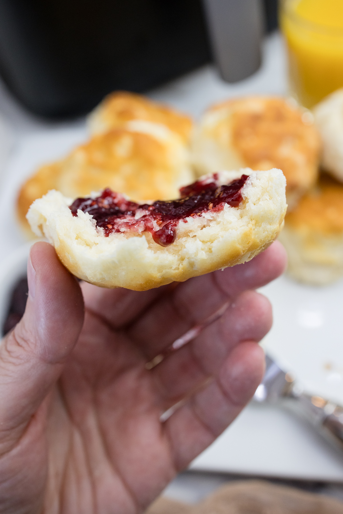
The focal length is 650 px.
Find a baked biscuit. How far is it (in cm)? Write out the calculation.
Location: (163, 228)
Opposite edges: (37, 235), (284, 212)
Apparent size = sqrt((284 - 37)^2 + (235 - 212)^2) = 248 px
True size ≈ 6.7 cm
Depth = focal length * true size / apparent size = 650 * 6.7 / 248 = 17.6 cm
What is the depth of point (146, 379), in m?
0.242
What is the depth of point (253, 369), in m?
0.215
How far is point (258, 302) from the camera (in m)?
0.223
